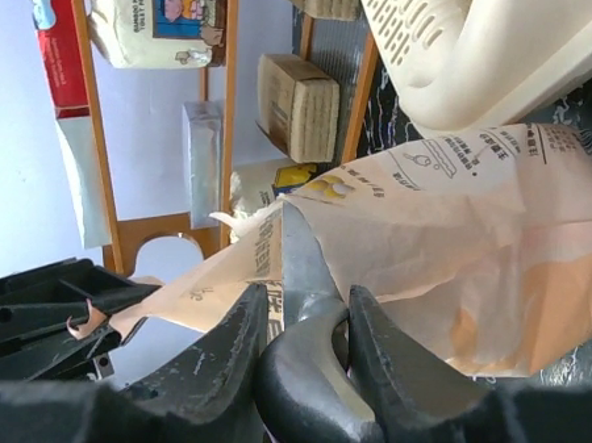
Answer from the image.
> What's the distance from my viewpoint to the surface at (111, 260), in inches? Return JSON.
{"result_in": 28.2}
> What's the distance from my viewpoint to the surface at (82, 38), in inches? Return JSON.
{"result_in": 19.7}
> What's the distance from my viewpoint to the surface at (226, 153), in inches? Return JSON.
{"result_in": 23.3}
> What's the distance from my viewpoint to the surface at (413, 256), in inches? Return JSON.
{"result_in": 7.4}
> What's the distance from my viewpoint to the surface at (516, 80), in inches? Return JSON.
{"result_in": 9.8}
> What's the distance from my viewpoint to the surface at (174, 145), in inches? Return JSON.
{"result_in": 33.3}
